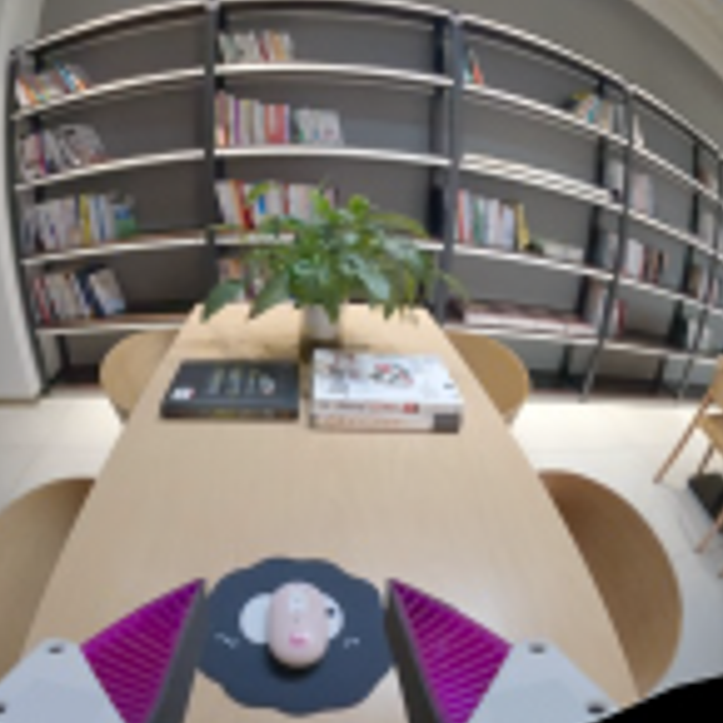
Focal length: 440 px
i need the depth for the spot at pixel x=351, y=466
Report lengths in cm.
Approximately 66.0 centimetres

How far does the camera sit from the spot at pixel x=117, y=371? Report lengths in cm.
Approximately 97.7 centimetres

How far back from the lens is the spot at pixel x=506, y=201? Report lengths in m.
Approximately 2.239 metres

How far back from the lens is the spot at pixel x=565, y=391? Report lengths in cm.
Approximately 264.1 centimetres

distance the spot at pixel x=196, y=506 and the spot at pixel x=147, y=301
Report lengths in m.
Approximately 2.083 metres

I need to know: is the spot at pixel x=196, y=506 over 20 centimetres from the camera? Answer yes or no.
Yes

